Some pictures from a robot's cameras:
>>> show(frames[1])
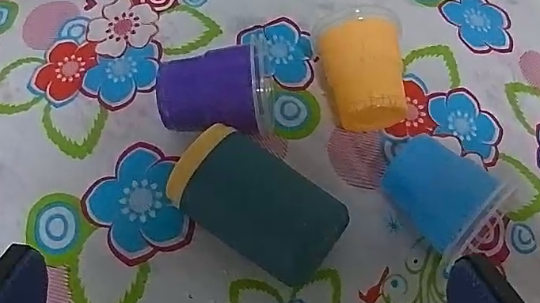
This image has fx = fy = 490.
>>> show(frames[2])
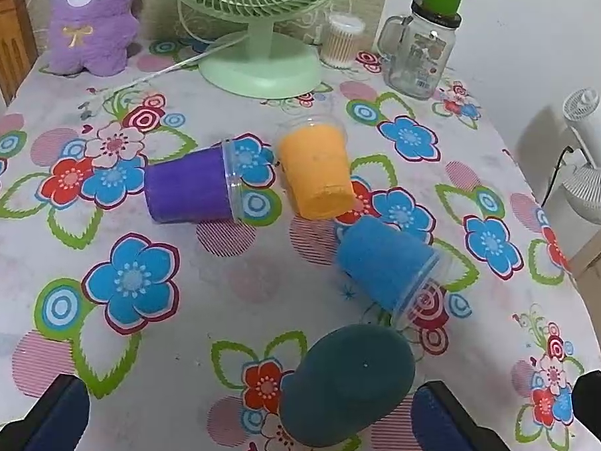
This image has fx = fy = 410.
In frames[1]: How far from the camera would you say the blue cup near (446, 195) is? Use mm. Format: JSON {"answer_mm": 292}
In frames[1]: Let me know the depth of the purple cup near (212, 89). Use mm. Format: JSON {"answer_mm": 338}
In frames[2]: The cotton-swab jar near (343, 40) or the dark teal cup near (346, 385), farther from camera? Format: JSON {"answer": "cotton-swab jar"}
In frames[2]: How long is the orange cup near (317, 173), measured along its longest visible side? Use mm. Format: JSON {"answer_mm": 92}
